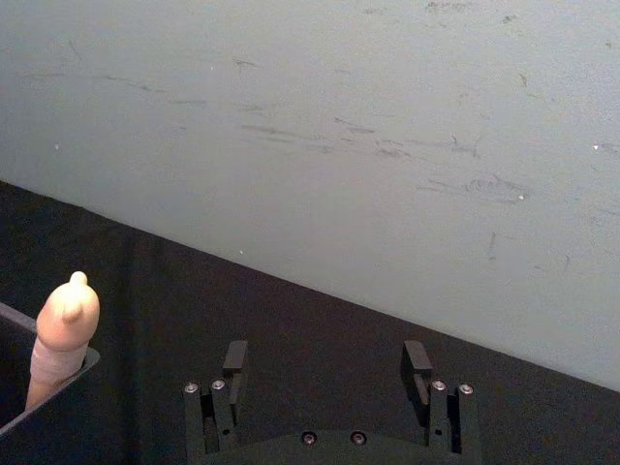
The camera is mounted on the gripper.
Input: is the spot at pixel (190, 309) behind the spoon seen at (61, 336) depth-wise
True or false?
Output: True.
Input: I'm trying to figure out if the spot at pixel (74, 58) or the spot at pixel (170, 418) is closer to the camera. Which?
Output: spot at pixel (170, 418)
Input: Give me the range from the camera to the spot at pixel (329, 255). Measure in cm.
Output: 41.0
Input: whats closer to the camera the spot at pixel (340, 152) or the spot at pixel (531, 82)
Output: spot at pixel (531, 82)
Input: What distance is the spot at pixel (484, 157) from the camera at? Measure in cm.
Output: 32.5
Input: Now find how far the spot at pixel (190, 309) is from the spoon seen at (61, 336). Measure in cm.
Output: 25.3
